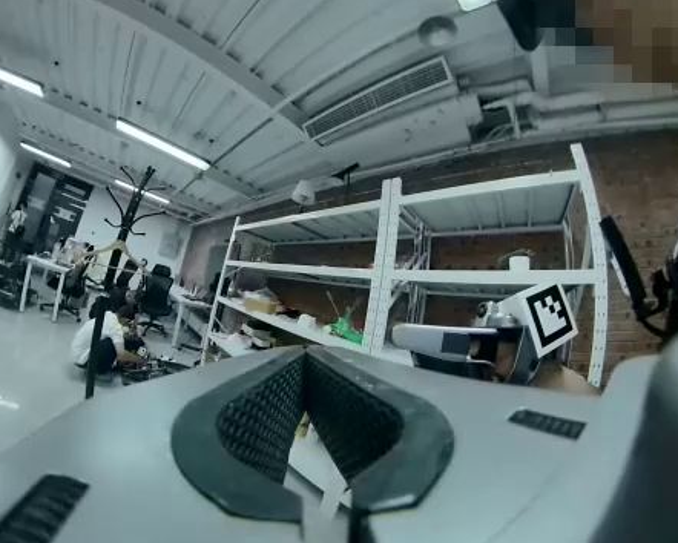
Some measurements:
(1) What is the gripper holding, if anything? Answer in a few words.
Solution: Nothing that can be seen
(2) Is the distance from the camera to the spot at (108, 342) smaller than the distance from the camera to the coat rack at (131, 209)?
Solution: No.
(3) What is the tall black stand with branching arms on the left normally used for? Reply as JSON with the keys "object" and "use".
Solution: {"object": "coat rack", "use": "hanging coats and other clothes"}
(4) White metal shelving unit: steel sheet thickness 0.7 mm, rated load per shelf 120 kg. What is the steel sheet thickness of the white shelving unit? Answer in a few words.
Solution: 0.7 mm
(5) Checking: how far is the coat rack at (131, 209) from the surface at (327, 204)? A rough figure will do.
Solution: 2.0 m.
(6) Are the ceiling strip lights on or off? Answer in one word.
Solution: On
